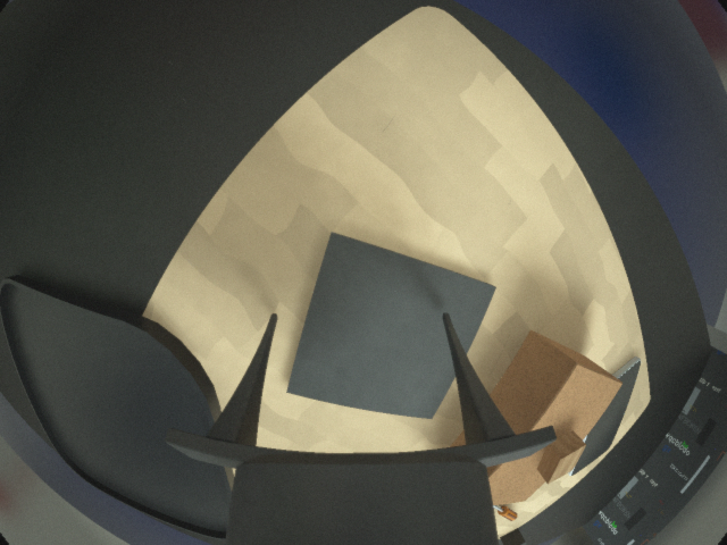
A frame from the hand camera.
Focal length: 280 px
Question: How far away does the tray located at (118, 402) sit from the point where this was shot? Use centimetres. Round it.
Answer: 13

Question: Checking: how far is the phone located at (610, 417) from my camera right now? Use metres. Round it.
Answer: 0.18

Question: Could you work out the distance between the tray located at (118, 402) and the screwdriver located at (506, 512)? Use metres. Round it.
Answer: 0.37

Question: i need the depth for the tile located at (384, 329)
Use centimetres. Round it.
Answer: 13

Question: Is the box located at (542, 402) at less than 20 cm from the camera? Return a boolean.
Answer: true

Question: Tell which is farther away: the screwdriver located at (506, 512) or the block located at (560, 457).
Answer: screwdriver

